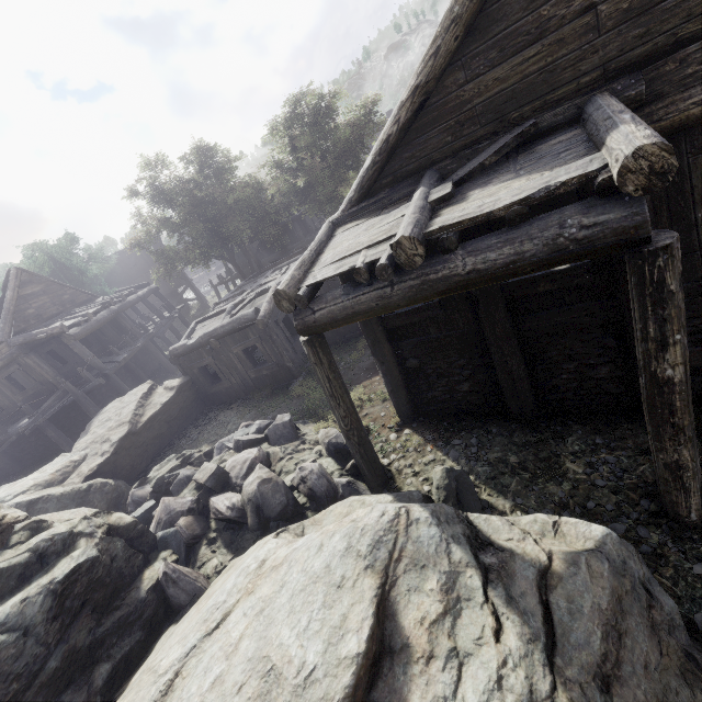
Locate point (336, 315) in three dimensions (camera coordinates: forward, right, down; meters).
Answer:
(5.19, -0.22, -0.53)

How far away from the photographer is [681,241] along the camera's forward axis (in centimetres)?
488

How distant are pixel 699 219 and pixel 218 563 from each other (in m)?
9.18

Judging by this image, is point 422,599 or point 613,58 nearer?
point 422,599

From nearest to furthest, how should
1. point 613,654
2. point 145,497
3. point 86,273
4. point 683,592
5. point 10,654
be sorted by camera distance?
point 613,654 → point 683,592 → point 10,654 → point 145,497 → point 86,273

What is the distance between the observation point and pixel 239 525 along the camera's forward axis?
700 centimetres

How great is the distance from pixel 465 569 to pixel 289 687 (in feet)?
6.81

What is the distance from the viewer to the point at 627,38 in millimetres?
4156

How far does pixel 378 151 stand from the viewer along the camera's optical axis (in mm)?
5832

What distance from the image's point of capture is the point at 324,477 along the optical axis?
23.0ft

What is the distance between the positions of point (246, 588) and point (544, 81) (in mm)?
7834

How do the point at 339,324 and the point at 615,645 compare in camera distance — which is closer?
the point at 615,645

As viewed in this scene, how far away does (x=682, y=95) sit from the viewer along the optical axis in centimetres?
418

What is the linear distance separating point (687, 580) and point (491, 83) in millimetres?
6741

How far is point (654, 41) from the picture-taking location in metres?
4.10

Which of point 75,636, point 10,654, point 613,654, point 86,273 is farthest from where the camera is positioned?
point 86,273

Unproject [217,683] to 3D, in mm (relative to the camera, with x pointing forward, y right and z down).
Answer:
(3688, -1400, 3497)

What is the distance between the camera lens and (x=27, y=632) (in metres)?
4.54

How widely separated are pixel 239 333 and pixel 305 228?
26090 mm

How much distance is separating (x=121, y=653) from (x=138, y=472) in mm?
8162

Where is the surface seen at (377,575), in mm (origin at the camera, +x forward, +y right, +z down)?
(3932, 301, 2513)

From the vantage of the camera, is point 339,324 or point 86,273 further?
point 86,273

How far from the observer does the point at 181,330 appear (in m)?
34.4
